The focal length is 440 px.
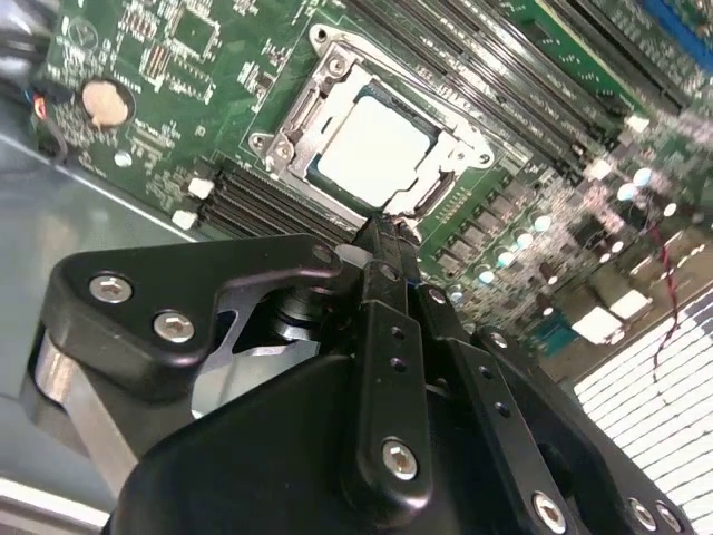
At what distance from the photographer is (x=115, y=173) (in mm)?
223

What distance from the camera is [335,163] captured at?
20.9cm

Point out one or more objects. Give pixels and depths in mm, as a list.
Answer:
- square silver cpu (373, 145): 204 mm
- thin silver cpu cover (299, 110): 198 mm

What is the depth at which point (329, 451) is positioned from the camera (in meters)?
0.066

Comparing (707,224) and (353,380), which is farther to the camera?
(707,224)

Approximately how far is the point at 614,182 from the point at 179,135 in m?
0.214

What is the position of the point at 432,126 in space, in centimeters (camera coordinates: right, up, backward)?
(3.6, 6.4, -20.3)

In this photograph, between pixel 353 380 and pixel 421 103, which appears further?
pixel 421 103

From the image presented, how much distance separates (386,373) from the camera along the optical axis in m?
0.078

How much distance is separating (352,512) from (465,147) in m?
0.178

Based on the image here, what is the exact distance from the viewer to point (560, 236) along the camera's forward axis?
0.236m

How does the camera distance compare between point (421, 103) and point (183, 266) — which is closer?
point (183, 266)

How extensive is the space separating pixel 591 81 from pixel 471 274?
11.2 centimetres

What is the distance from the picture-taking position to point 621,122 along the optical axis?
0.642 ft

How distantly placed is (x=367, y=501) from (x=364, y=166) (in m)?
0.170

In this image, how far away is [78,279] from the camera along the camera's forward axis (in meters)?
0.068

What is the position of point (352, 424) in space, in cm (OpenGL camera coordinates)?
(0.0, -2.4, -6.8)

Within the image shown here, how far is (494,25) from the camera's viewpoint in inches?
7.08
